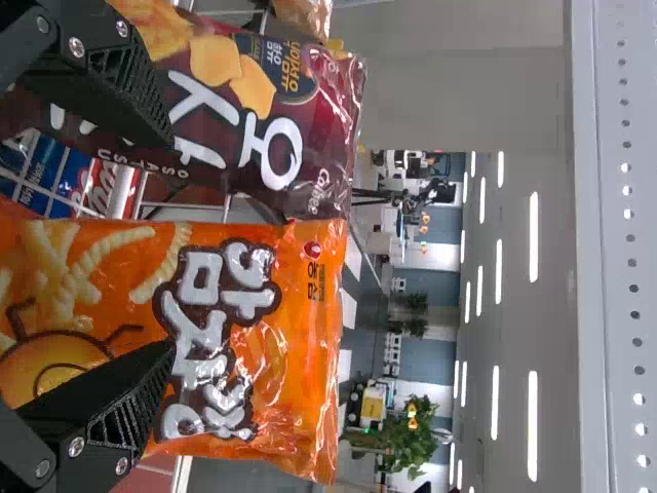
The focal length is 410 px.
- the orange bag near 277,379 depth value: 240 mm
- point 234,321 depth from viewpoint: 237 mm
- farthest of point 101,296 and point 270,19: point 270,19
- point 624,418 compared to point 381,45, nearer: point 624,418
